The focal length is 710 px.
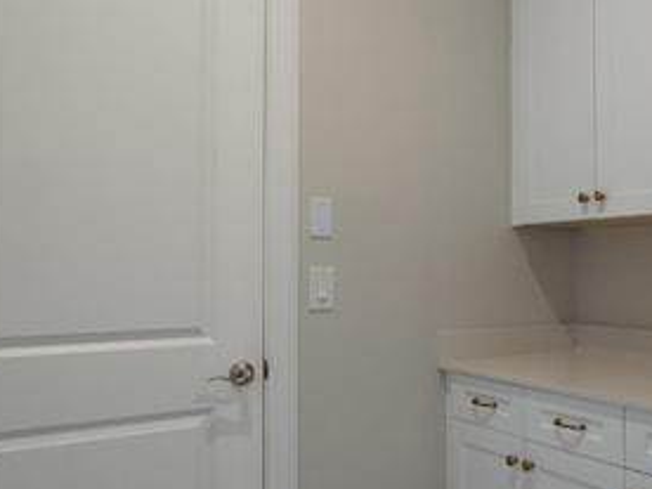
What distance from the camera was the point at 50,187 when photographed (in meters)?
1.88

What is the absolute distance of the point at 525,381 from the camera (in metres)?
1.87

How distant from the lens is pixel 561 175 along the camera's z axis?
221 cm

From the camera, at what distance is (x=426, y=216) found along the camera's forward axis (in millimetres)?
2299

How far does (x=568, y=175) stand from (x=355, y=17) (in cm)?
82

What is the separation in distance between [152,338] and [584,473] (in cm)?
116

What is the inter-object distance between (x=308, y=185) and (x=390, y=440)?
827mm

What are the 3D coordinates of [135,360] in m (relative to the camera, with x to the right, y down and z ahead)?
(-0.45, 0.30, 1.93)

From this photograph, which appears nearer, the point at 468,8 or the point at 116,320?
the point at 116,320

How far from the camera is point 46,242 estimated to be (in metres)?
1.87

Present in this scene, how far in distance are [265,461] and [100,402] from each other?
1.50ft

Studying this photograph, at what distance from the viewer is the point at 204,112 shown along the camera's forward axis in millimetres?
2024

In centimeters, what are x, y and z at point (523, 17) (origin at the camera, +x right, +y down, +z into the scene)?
(69, -79, 240)

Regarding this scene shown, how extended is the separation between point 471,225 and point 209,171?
0.87 meters

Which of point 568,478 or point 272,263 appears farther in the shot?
point 272,263

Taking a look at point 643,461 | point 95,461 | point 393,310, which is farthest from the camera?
point 393,310

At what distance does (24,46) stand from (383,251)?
1.04 metres

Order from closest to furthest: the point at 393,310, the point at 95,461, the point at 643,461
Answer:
1. the point at 643,461
2. the point at 95,461
3. the point at 393,310

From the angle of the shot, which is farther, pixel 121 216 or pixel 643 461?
pixel 121 216

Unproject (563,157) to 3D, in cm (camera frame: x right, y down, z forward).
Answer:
(77, -29, 221)

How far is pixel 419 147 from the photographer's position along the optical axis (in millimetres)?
2296

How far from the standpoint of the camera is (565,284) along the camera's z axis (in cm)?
254

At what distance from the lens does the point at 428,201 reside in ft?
7.57
